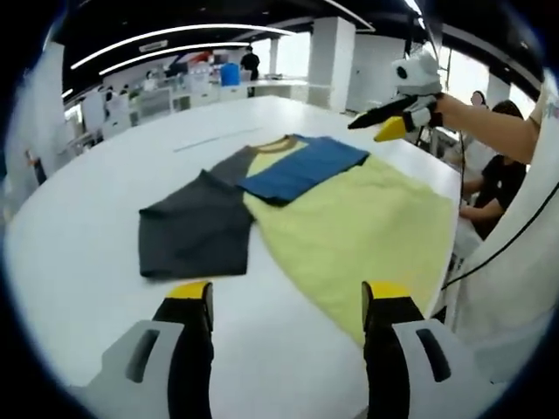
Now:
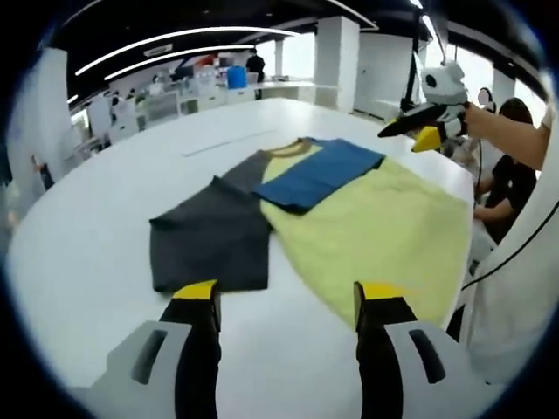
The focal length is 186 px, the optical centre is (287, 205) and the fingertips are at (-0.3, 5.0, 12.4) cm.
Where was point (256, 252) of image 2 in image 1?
[237, 241]
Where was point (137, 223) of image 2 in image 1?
[127, 214]
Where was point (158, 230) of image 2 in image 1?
[147, 219]
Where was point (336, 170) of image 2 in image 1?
[319, 166]
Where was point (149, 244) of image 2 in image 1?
[138, 233]
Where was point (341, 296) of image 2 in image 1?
[318, 284]
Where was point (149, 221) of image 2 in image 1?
[139, 211]
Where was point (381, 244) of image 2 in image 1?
[360, 238]
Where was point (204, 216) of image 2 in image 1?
[191, 207]
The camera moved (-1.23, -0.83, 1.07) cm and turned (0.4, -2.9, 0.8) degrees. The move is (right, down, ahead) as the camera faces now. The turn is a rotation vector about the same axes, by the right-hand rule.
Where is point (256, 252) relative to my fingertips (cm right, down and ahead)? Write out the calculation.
Same point in image 1: (237, 241)
Lens distortion: small
Without the rotation = (237, 241) rotated by (-0.4, 2.9, -0.8) degrees = (247, 243)
Disparity in x = 247 - 256 = -9 px, too small to triangulate
Depth ~ 20.2 cm
Right of the camera = (x - centre x) * depth / focal length = (256 - 287) * 20.2 / 186 = -3.4 cm
Down from the camera = (y - centre y) * depth / focal length = (252 - 205) * 20.2 / 186 = 5.1 cm
Offset = (right, down, depth) - fingertips = (-3.4, 5.1, 20.2) - (-0.3, 5.0, 12.4) = (-3.1, 0.1, 7.8) cm
Is that point where the fingertips would close? no
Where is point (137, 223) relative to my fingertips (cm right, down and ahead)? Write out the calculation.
Same point in image 1: (127, 214)
Lens distortion: too large to triangulate
Depth ~ 22.7 cm
Right of the camera ~ -24.1 cm
Down from the camera ~ 2.8 cm
Offset = (right, down, depth) - fingertips = (-24.1, 2.8, 22.7) - (-0.3, 5.0, 12.4) = (-23.8, -2.2, 10.3) cm
Is that point where the fingertips would close? no
